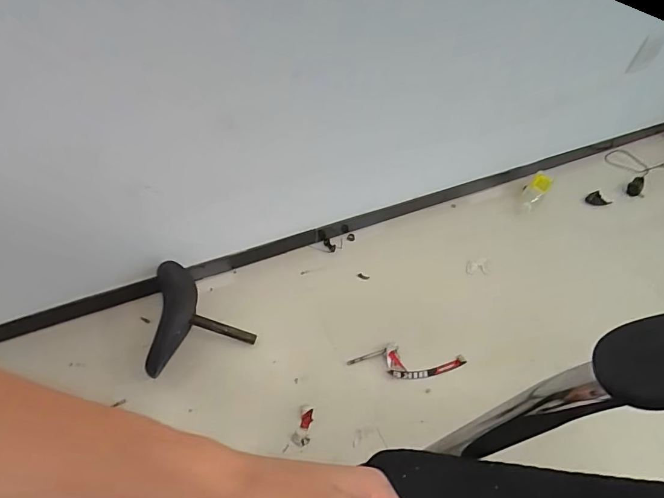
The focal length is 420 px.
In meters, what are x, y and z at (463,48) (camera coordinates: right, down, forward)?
(0.255, -0.389, 0.812)

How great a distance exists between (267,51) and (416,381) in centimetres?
67.0

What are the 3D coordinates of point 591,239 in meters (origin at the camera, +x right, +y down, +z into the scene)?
(0.668, -0.023, 1.077)

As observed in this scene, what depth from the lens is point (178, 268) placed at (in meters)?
0.849

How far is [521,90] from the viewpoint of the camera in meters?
1.038

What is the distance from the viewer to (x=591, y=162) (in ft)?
4.458

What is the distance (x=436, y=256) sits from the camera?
1039 mm

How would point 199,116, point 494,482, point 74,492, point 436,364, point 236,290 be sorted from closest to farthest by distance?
point 74,492
point 494,482
point 199,116
point 436,364
point 236,290

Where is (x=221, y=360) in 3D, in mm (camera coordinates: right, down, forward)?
(-228, 229, 857)

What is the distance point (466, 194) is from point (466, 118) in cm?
22.9

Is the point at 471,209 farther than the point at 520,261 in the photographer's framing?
Yes

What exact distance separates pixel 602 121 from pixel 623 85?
112 mm

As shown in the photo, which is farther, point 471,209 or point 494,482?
point 471,209

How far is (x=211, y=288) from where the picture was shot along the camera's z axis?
943 millimetres

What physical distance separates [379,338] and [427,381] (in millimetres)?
127

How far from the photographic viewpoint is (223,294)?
3.095ft

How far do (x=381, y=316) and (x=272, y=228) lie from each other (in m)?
0.311

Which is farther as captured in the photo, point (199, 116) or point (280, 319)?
point (280, 319)

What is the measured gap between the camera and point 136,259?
2.830 ft

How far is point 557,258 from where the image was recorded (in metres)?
1.021

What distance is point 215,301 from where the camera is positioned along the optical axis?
3.053 ft

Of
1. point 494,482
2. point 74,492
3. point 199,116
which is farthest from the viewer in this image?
point 199,116

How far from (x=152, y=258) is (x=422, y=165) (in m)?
0.670
